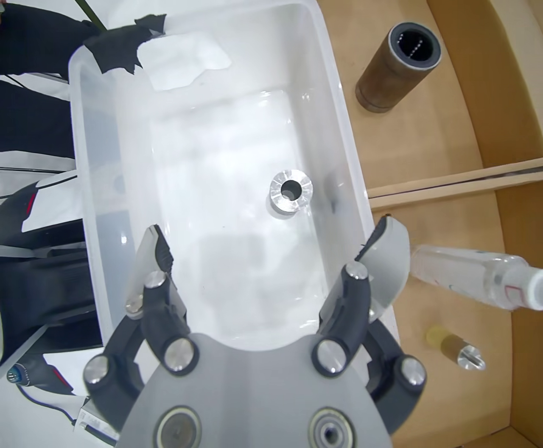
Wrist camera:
1. how far between the surface at (x=327, y=136) and the surface at (x=205, y=158)
14.0 cm
2. Could you tell me how far apart the surface at (x=73, y=268) and the surface at (x=171, y=105) really are?
54.5 cm
3. what is distance of the surface at (x=132, y=329) to the camera
7.5 cm
4. Let me know the depth of the surface at (x=171, y=105).
23.5 cm
5. How far is the surface at (x=430, y=154) from the surface at (x=132, y=329)?
30.4 cm
6. Which one is deeper in the image, the surface at (x=430, y=154) or the surface at (x=73, y=268)?
the surface at (x=73, y=268)
7. The surface at (x=305, y=40) is it farther from camera than the surface at (x=205, y=158)?
no
